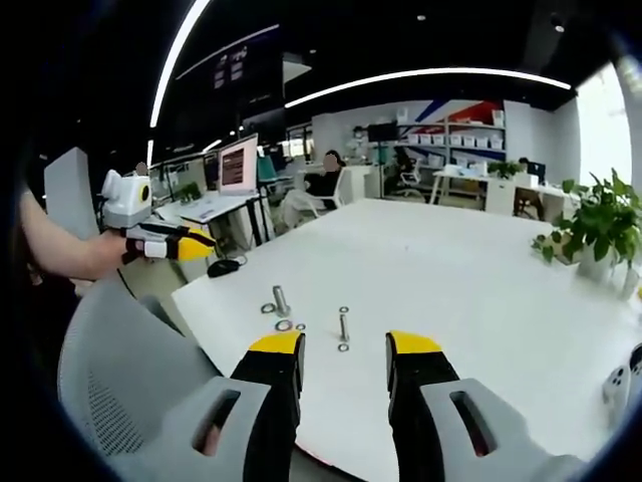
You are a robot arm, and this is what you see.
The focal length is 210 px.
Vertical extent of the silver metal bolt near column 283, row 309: 61 millimeters
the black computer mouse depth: 584 millimeters
